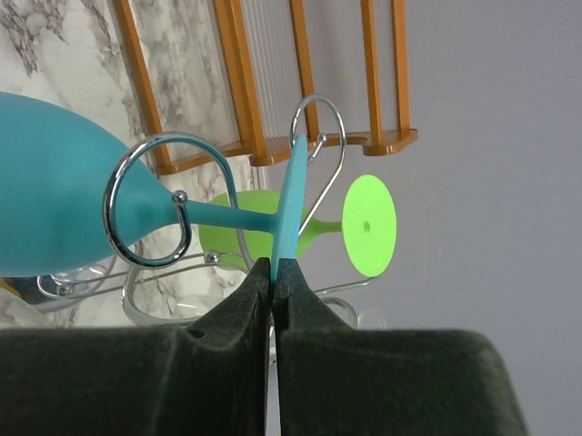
Q1. Which of the spot at pixel <556, 327> and the spot at pixel <291, 176> is at the front, depth-wise? Tell me briefly.
A1. Closer: the spot at pixel <291, 176>

Q2. How far away does the spot at pixel <515, 153> sit from the point where this was shot? Answer in a sentence.
A2. The depth is 46.1 centimeters.

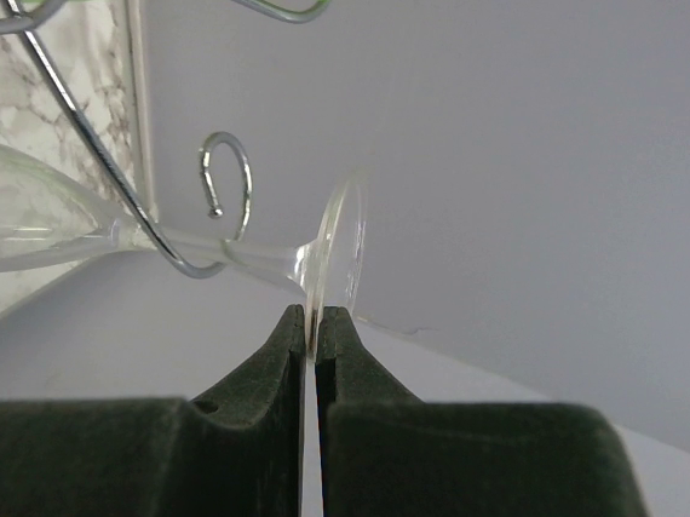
Q3. Which of the spot at pixel <644, 147> and the spot at pixel <582, 287> is at the front, depth-wise? Tell me briefly.
A3. Closer: the spot at pixel <644, 147>

Q4. How far away does the spot at pixel <645, 116> sit from the point where this was shot? Answer in a sentence.
A4. The depth is 39.7 centimeters.

